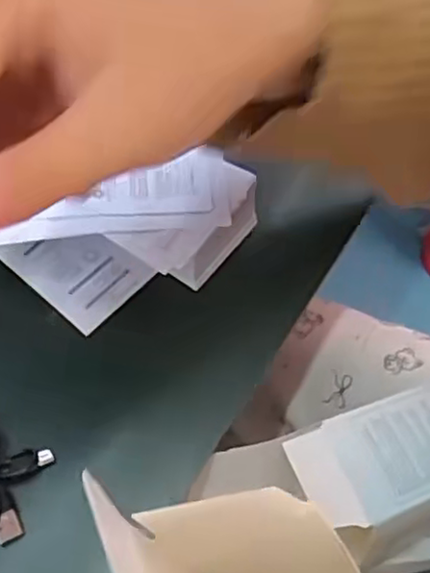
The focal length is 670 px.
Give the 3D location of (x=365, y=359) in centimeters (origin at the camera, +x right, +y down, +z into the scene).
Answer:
(10.6, 5.4, 49.5)

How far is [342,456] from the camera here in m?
0.350

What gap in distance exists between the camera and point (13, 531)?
282mm

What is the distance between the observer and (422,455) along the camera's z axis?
36.5cm

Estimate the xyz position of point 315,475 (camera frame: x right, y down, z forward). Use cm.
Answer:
(5.0, 9.6, 33.7)

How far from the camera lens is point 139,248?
32.9 centimetres

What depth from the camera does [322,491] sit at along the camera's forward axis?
0.334 meters

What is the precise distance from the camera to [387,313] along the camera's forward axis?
1316mm

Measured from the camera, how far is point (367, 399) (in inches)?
19.11

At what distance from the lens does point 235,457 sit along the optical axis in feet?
1.070

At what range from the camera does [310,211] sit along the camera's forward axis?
1.316 feet
